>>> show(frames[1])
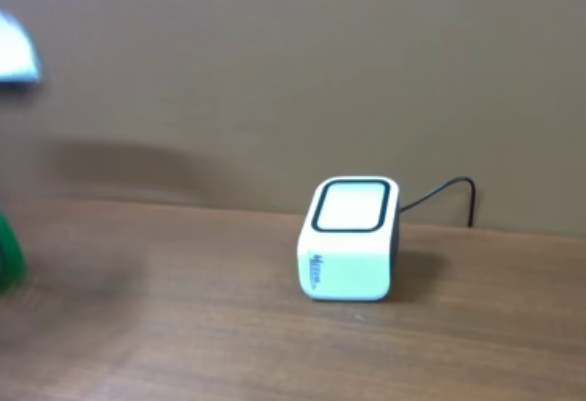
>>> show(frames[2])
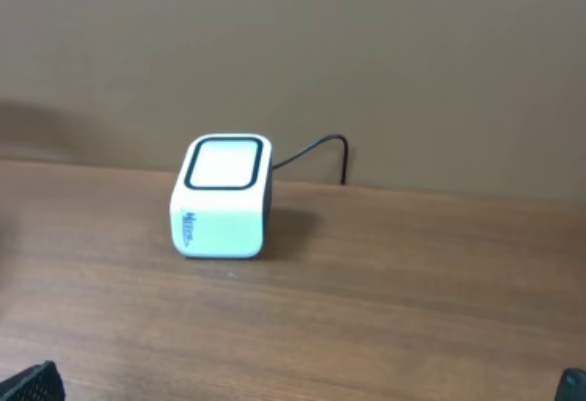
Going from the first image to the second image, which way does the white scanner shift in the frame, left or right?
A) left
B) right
A) left
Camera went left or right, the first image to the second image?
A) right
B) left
A) right
